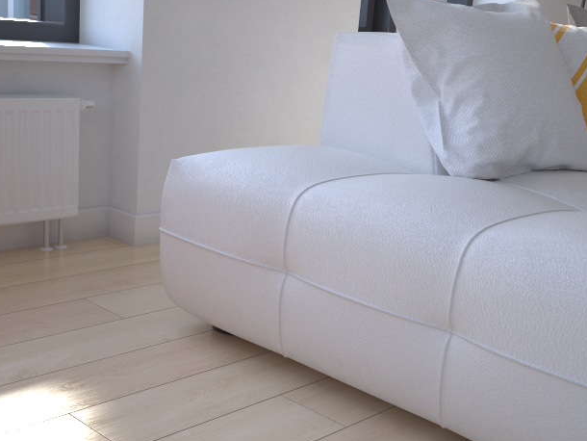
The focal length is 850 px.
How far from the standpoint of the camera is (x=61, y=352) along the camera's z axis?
1.86m

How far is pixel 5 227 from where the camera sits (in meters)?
2.57

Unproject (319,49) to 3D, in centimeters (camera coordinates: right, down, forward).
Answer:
(10, -63, 317)

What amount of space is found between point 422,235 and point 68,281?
1.18m

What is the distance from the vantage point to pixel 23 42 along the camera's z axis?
101 inches

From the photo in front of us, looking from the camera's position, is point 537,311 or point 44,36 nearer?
point 537,311

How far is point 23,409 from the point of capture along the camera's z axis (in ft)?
5.22

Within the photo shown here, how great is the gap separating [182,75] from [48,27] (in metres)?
0.45

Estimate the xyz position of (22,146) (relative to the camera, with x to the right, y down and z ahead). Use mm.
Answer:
(-763, -207, 2452)

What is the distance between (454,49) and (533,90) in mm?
209

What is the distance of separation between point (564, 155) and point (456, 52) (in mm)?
376

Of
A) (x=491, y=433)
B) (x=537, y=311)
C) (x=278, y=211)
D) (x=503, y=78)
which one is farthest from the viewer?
(x=503, y=78)

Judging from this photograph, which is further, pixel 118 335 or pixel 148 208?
pixel 148 208

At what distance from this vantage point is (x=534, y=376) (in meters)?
1.36

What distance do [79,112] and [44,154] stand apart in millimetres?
163

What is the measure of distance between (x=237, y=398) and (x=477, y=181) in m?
0.69

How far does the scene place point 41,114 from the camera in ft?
8.10

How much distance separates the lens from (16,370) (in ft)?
5.77

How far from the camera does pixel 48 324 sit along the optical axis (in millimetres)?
2017

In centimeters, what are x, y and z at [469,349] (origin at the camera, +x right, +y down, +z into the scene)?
(30, 22, 146)

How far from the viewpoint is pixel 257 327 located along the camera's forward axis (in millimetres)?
1843

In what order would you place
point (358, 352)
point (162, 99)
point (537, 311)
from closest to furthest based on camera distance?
point (537, 311) < point (358, 352) < point (162, 99)
